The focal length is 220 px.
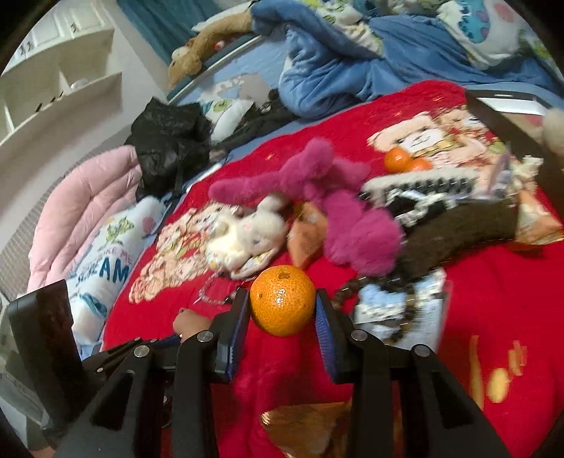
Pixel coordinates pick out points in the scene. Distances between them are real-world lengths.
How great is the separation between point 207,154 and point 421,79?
2.959 feet

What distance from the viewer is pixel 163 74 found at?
1.04m

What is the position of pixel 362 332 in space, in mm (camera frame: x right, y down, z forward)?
(32, 37, 77)

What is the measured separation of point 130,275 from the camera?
0.49m

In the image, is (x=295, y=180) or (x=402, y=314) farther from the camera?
(x=295, y=180)

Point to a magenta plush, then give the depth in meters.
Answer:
(335, 197), 0.194 meters

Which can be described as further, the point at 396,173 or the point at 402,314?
the point at 396,173

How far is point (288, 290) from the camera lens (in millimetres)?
102

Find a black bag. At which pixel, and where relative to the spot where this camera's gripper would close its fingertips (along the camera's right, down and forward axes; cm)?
(169, 144), offset (-50.7, -46.3, 69.4)

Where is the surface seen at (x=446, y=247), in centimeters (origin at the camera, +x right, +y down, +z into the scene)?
(10.9, 0.6, 11.3)

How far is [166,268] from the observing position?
374mm

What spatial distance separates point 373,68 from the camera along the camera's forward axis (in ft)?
1.57

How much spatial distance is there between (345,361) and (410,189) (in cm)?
16.0

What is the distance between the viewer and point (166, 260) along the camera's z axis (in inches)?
15.75

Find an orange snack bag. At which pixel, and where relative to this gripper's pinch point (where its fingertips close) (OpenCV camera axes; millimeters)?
(304, 236), offset (21, -39, 76)

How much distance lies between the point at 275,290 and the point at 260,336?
4.00 inches

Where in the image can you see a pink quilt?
(77,211)

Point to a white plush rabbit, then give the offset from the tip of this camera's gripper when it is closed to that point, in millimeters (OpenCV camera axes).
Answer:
(246,236), offset (-39, -39, 106)

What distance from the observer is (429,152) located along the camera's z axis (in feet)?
0.76

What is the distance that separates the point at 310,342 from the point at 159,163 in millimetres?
945

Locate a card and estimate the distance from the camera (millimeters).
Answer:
(398,310), 124 millimeters

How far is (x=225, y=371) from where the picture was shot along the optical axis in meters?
0.06

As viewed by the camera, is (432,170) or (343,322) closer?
(343,322)
